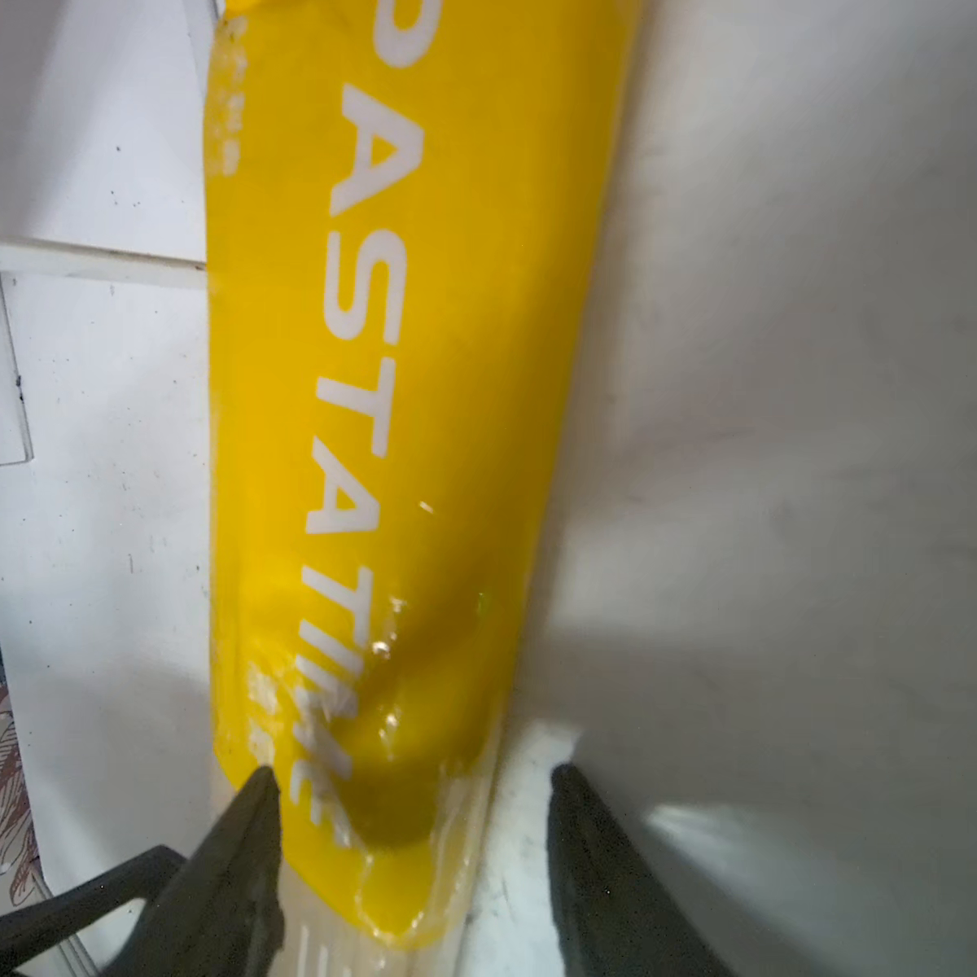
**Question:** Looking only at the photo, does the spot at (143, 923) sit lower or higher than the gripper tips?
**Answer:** lower

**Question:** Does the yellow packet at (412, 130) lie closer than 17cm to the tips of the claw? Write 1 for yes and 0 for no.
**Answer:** 1

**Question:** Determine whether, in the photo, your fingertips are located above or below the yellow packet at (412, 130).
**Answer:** below

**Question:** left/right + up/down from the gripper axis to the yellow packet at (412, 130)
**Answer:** right: 0.1cm / up: 9.3cm

